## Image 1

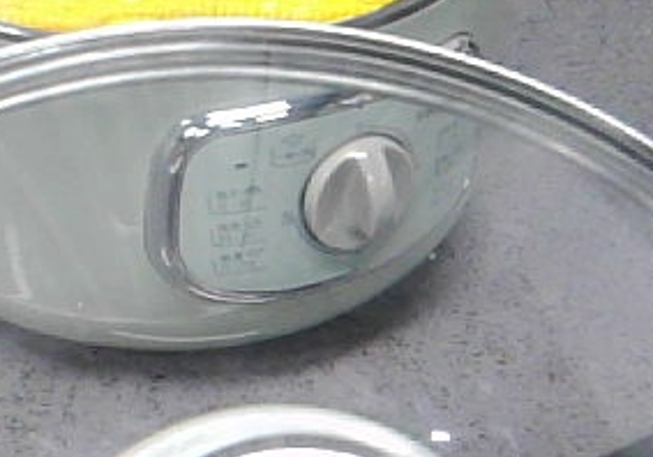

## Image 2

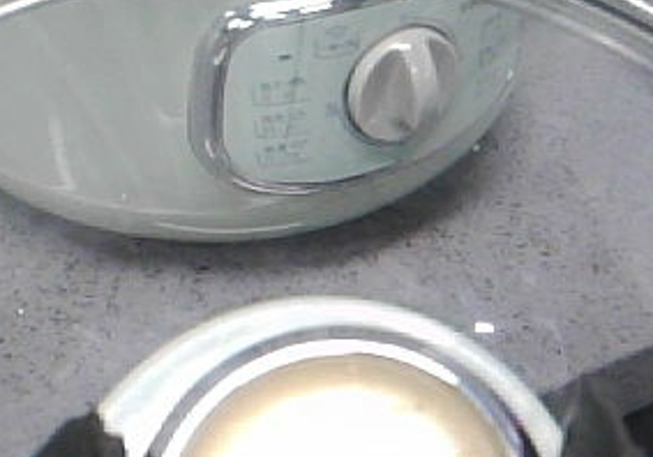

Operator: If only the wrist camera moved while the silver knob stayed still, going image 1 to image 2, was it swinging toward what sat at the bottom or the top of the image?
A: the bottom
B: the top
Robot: A: the bottom
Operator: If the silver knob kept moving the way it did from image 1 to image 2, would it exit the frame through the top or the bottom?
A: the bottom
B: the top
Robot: B: the top
